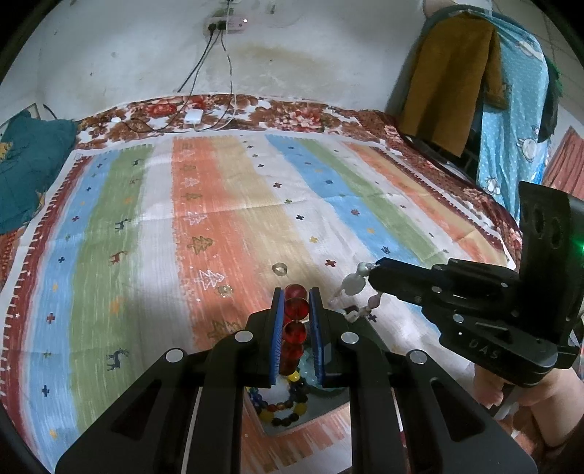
1. Give me the range from the camera to the surface at (267, 357). [inches] Reply in plain English.
Looks like 2.8 inches.
2. Give me the range from the camera to the surface at (182, 129). [inches] Reply in plain English.
Looks like 25.8 inches.
3. Give me the range from the camera to the surface at (266, 85). [inches] Reply in plain English.
Looks like 35.3 inches.
4. Give me the range from the camera to the surface at (396, 370). [inches] Reply in plain English.
Looks like 2.4 inches.
